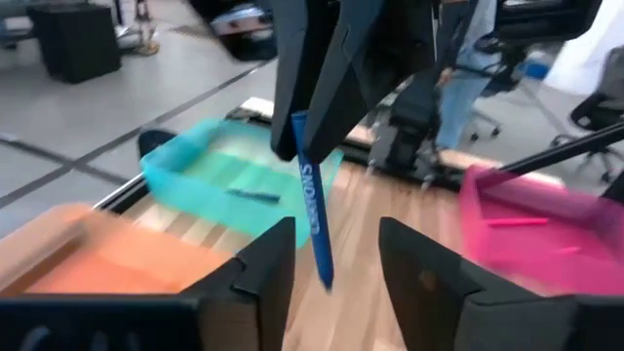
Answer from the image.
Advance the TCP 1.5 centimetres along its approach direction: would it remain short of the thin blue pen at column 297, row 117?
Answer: Yep.
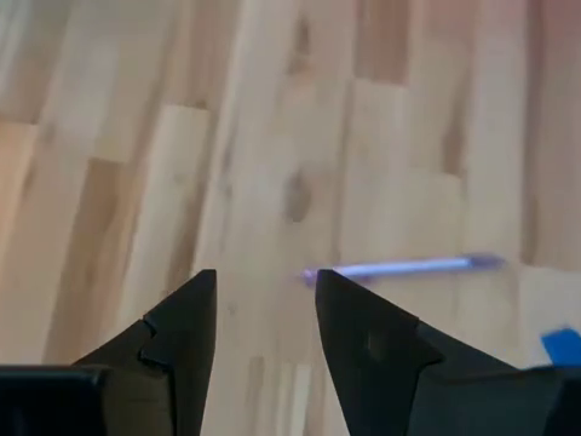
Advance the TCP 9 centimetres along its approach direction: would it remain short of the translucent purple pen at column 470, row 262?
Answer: Yep.
